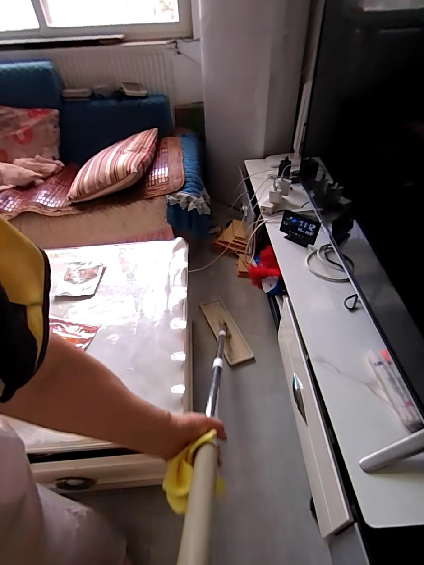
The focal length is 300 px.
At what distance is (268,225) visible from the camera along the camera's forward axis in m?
1.251

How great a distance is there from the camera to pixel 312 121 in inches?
80.05

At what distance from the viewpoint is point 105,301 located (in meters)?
0.968

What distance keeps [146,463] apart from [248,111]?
2.006 m

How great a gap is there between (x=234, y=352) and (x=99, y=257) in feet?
2.189

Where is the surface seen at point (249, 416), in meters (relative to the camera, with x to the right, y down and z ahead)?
(0.142, 0.511, 1.148)

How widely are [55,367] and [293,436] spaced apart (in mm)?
968

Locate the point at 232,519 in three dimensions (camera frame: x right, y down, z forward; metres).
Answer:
(0.062, 0.703, 0.890)

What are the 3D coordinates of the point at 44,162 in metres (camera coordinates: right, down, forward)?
(-0.966, -0.691, 1.734)

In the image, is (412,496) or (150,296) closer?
(412,496)

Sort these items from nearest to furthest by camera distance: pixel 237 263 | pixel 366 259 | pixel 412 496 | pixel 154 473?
pixel 412 496 → pixel 154 473 → pixel 366 259 → pixel 237 263

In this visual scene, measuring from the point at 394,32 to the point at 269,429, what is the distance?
2.286 meters

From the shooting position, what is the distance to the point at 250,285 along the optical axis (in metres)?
1.579

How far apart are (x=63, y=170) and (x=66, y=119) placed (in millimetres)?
409

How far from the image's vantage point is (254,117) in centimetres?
190.9

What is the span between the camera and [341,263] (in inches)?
39.74

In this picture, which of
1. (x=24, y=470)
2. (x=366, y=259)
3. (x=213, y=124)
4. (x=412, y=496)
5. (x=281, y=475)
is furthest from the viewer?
(x=213, y=124)

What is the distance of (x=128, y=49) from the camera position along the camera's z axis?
1.799 meters

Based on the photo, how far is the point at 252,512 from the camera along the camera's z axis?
35.91 inches

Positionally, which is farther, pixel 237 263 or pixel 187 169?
pixel 237 263

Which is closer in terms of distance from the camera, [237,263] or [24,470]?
[24,470]

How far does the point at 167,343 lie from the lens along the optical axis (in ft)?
2.750

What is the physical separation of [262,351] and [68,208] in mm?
1161
